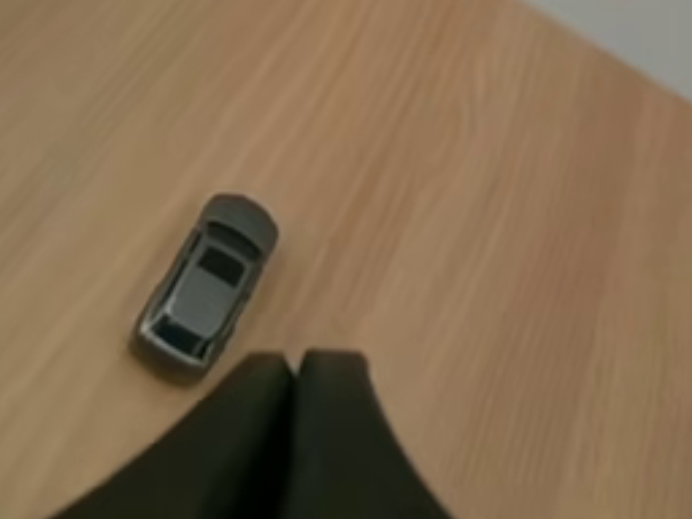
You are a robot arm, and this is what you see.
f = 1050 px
**What's the z-distance of the small dark car at x=187, y=320 from the camera in m?**
0.305 m

**Does the small dark car at x=187, y=320 fit in 0.04 m of space side to side?**
yes

